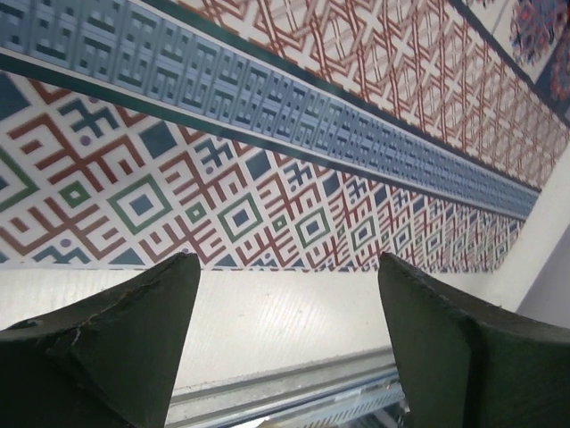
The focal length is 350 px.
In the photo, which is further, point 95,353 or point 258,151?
point 258,151

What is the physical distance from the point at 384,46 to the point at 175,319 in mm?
207

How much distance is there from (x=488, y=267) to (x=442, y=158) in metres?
0.270

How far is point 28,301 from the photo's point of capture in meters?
0.171

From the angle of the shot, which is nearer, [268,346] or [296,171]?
[296,171]

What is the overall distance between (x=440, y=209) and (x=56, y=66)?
334 millimetres

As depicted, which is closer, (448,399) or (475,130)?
(448,399)

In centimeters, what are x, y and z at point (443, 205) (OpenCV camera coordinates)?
(16.2, -0.8, 35.5)

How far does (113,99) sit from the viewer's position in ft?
0.510

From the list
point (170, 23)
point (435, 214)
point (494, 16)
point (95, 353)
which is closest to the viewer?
point (95, 353)

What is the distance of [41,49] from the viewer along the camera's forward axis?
0.444 ft

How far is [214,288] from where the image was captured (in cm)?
23.4

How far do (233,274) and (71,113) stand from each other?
0.442 feet

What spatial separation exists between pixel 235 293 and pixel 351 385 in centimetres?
25.7

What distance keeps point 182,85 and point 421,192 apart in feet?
0.777

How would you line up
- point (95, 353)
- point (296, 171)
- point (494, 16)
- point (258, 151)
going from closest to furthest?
point (95, 353) < point (258, 151) < point (296, 171) < point (494, 16)

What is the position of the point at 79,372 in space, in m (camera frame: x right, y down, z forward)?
(-0.040, 0.031, 0.068)

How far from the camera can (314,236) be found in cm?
26.5

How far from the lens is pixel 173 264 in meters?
0.123

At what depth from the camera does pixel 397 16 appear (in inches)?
8.78

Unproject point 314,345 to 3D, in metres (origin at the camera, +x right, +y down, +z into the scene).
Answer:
(0.028, 0.125, 0.333)

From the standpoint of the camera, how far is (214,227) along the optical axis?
0.698 ft

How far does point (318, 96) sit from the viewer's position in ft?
0.706
